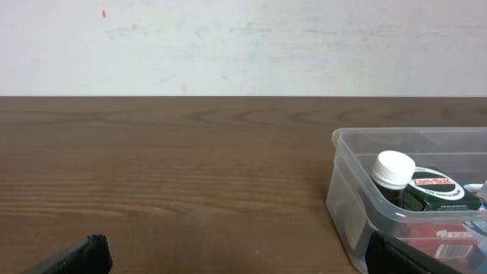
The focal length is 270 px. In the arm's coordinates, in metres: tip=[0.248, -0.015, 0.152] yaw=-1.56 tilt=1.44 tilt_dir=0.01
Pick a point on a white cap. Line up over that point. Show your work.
White cap: pixel (393, 167)
Where the gripper would land: below the picture
Offset right in the picture ≈ 0.136 m
Offset up in the picture ≈ 0.120 m
Picture right, in the arm's axes = (cos(yaw), sin(yaw)) = (cos(-1.56), sin(-1.56)) = (0.011, -1.000)
Picture up, in the arm's axes = (-sin(yaw), cos(yaw)) = (1.000, 0.011)
Move = offset right × picture right + offset up × picture up = 0.136 × (0.011, -1.000) + 0.120 × (1.000, 0.011) = (0.121, -0.135) m
Target = tip + move = (0.248, -0.015) + (0.121, -0.135) = (0.369, -0.150) m
Distance to move = √(0.121² + (-0.135)²) = 0.181 m
Already lined up (within 0.02 m)? 0.181 ≥ 0.02, so no
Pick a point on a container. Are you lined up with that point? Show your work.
Container: pixel (457, 149)
Where the gripper would land: below the picture
Offset right in the picture ≈ 0.276 m
Offset up in the picture ≈ 0.212 m
Picture right, in the arm's axes = (cos(yaw), sin(yaw)) = (cos(-1.56), sin(-1.56)) = (0.011, -1.000)
Picture up, in the arm's axes = (-sin(yaw), cos(yaw)) = (1.000, 0.011)
Move = offset right × picture right + offset up × picture up = 0.276 × (0.011, -1.000) + 0.212 × (1.000, 0.011) = (0.215, -0.274) m
Target = tip + move = (0.248, -0.015) + (0.215, -0.274) = (0.463, -0.289) m
Distance to move = √(0.215² + (-0.274)²) = 0.348 m
Lined up (within 0.02 m)? 0.348 ≥ 0.02, so no
